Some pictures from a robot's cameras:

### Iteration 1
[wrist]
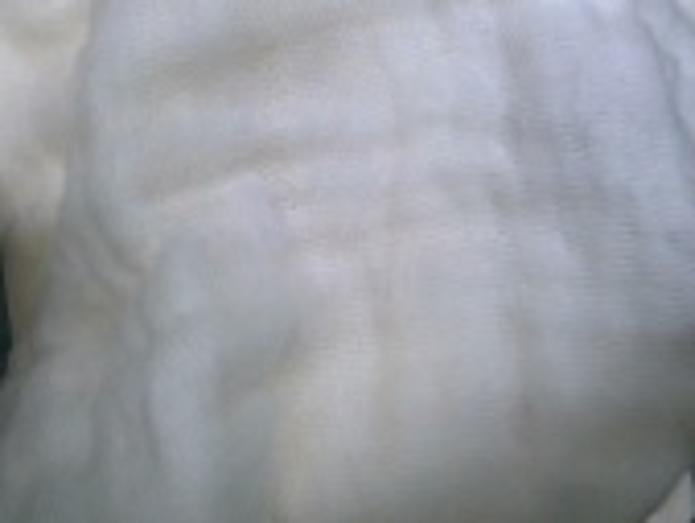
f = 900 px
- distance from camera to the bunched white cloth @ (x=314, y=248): 9 centimetres
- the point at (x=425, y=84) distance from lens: 9 centimetres

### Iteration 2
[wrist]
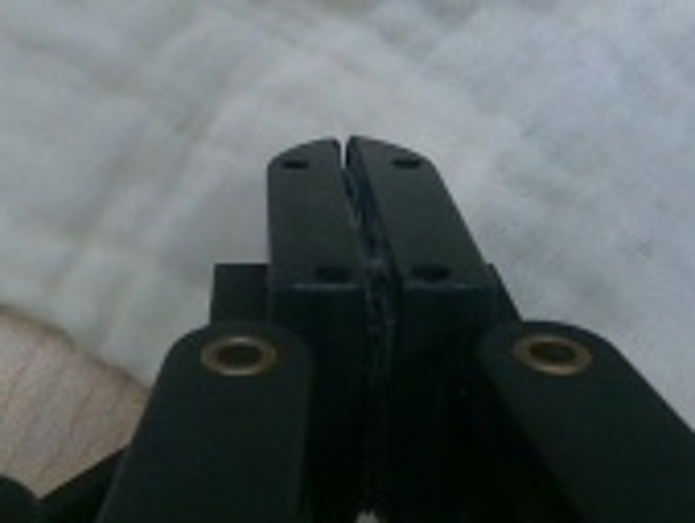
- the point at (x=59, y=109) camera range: 11 centimetres
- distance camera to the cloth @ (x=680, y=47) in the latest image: 13 centimetres

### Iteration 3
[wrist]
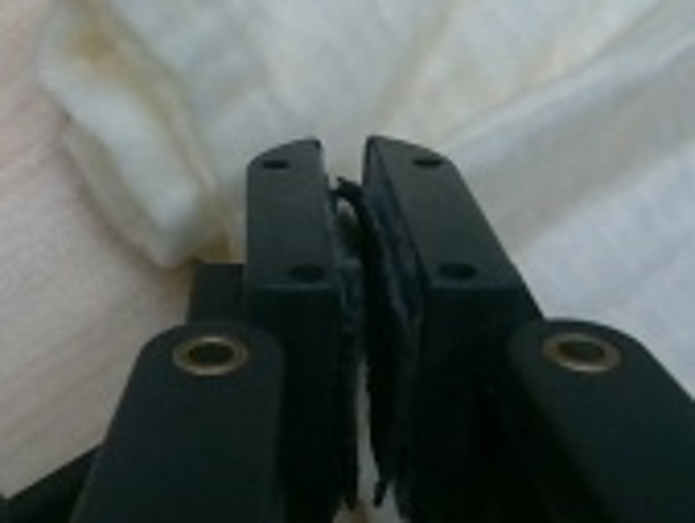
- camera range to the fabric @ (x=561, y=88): 12 centimetres
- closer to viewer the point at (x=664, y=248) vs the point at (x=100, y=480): The point at (x=100, y=480)
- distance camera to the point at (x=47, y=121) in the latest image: 12 centimetres
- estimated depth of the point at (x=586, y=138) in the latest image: 12 centimetres
